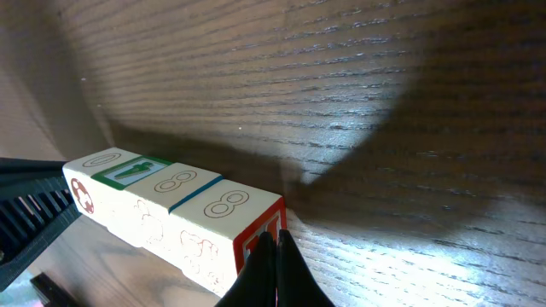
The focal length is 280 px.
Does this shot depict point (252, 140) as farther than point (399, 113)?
Yes

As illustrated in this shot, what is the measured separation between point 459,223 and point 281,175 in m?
0.055

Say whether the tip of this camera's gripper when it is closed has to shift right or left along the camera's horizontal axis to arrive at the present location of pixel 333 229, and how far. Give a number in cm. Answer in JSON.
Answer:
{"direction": "right", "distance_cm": 2.2}

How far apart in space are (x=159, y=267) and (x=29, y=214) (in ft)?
0.273

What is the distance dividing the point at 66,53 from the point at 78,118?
4.2cm

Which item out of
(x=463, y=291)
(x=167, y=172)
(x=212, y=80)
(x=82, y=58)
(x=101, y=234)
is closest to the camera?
(x=463, y=291)

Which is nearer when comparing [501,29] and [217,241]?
[501,29]

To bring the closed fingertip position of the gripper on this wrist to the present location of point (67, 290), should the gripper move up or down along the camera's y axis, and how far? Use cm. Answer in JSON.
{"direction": "down", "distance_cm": 18.2}

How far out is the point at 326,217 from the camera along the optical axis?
0.095m

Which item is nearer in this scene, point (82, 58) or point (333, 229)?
point (333, 229)

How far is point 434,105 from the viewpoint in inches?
2.58

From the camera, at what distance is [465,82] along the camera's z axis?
6.1cm

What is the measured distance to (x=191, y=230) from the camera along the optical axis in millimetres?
93

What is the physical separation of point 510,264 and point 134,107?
15.4cm

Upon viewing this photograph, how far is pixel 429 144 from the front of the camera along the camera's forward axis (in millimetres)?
69

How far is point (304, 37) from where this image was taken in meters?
0.078

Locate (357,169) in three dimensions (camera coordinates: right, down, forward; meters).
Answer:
(0.026, 0.005, 0.082)

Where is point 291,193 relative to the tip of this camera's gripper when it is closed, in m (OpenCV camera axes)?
(0.008, -0.020, 0.006)

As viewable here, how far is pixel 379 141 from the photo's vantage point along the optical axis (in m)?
0.076

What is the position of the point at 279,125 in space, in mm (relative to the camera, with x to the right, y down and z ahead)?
(3, -9, 93)

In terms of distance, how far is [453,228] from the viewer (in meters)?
0.073

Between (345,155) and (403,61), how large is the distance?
3.0 cm

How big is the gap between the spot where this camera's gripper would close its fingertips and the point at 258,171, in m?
0.030

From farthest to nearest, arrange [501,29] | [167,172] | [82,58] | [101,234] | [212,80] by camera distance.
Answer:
1. [101,234]
2. [82,58]
3. [167,172]
4. [212,80]
5. [501,29]

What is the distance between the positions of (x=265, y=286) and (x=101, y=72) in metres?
0.140

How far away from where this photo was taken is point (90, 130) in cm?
17.6

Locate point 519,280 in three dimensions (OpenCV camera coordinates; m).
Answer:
(0.062, 0.032, 0.069)
